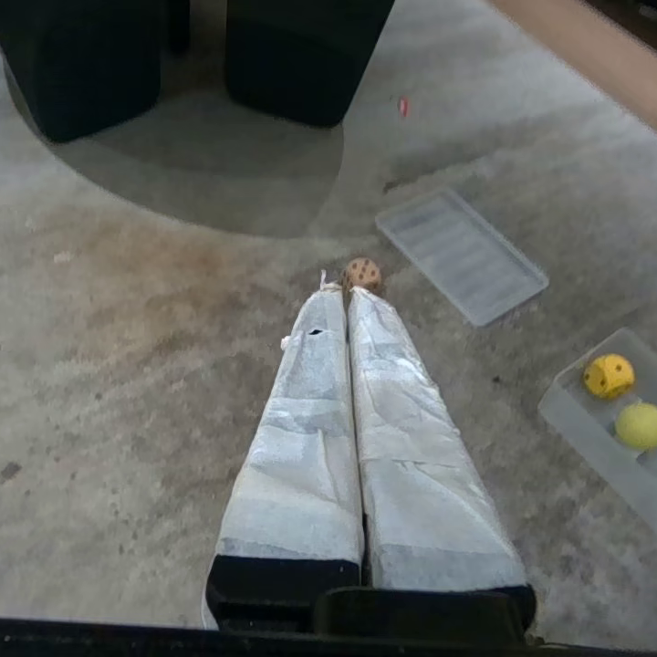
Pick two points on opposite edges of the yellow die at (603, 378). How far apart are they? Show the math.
Real size ≈ 7.0 cm
Edges: (587, 388), (630, 364)
Size in pixels = sqrt((630 - 587)^2 + (388 - 364)^2) = 49 px
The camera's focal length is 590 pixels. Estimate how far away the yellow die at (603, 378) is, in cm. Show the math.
Depth = focal length * real size / size in pixels = 590 * 7.0 / 49 = 84.3 cm
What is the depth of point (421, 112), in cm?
127.4
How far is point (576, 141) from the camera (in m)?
1.299
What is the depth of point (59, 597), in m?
0.654
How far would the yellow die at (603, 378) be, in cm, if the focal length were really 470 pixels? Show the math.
Depth = focal length * real size / size in pixels = 470 * 7.0 / 49 = 67.1 cm
